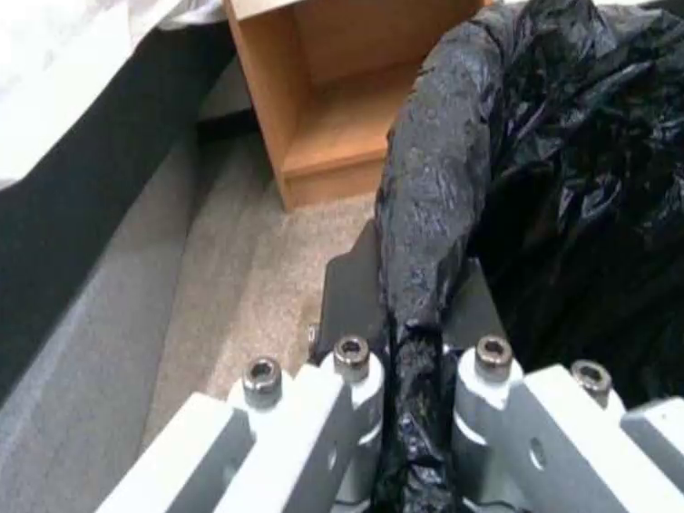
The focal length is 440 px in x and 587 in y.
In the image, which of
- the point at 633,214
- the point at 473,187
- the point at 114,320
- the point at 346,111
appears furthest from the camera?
the point at 346,111

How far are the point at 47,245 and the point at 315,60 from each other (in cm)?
68.8

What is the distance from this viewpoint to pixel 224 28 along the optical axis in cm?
81.2

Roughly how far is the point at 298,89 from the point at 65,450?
650mm

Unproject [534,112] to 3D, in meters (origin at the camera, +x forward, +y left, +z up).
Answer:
(0.162, -0.073, 0.041)

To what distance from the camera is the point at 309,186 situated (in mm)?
805

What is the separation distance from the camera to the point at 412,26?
0.932m

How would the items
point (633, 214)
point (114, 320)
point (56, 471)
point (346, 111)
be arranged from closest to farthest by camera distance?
point (633, 214) → point (56, 471) → point (114, 320) → point (346, 111)

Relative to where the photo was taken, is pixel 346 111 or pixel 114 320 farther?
pixel 346 111

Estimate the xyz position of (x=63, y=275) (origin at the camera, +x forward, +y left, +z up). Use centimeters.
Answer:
(46.5, 28.8, -1.4)

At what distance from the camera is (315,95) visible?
977mm

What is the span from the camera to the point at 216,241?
831mm

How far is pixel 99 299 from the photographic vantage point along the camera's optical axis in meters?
0.527

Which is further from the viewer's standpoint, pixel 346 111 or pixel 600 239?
pixel 346 111

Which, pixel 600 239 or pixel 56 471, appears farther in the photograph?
pixel 56 471

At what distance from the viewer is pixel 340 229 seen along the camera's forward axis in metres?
0.743

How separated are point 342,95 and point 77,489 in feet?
2.283

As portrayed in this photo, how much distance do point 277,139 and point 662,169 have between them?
66.7cm

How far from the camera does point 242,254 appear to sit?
782 millimetres

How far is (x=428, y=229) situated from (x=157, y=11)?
53.5 cm

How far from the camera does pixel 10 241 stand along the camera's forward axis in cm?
39.7

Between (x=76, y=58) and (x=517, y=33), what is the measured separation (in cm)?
41.7

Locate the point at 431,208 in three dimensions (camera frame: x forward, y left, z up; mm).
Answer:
(109, -22, 9)
